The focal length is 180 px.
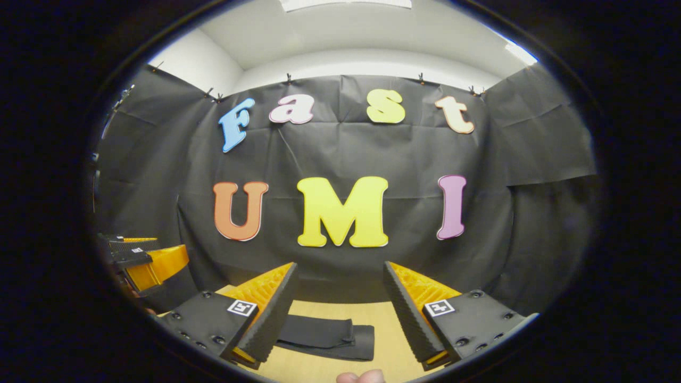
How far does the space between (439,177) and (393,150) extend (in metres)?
0.255

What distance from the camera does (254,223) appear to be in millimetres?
693

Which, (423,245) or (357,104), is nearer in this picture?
(423,245)

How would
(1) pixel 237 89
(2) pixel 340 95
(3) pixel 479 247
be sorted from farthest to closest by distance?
(1) pixel 237 89 > (2) pixel 340 95 > (3) pixel 479 247

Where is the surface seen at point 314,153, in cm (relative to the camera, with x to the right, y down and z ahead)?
(-12.6, -21.9, 75.1)

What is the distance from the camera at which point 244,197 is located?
70.5 centimetres

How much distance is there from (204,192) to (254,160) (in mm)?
325

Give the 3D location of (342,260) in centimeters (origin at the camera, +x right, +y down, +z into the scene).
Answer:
(0.5, 30.3, 65.5)

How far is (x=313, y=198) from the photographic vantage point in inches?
28.00

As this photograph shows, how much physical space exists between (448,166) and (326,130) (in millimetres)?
633

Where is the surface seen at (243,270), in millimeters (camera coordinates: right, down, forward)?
(-465, 403, 645)

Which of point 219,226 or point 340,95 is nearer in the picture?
point 219,226

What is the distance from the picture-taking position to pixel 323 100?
2.726 ft

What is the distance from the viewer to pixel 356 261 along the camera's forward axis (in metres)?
0.650

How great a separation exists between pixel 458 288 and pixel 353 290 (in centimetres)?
56.3

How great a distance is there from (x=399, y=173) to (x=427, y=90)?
2.540 feet

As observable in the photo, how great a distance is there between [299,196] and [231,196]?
0.337 metres

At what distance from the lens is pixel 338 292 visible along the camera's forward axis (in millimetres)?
665

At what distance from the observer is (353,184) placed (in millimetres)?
716

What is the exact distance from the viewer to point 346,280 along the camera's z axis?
0.655 meters

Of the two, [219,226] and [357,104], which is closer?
[219,226]

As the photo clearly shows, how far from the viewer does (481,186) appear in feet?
2.198

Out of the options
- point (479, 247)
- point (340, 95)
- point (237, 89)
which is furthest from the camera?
point (237, 89)
